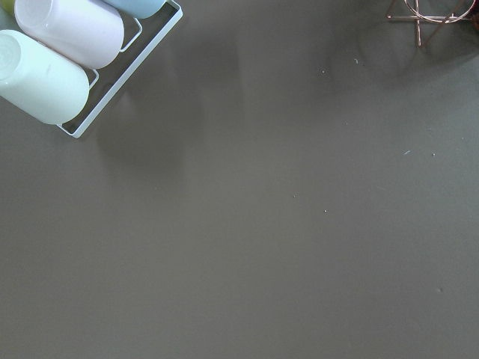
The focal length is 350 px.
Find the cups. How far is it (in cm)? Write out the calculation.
Position in the image: (45, 75)
Endpoints: (19, 107), (52, 50)
Size in pixels = √((52 - 19)² + (107 - 50)²) = 66 px
True size ≈ 6.6 cm
Depth = focal length · true size / size in pixels = 350 · 6.6 / 66 = 35.0 cm
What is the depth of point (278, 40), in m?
0.470
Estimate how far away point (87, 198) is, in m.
0.452
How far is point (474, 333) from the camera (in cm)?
40.2
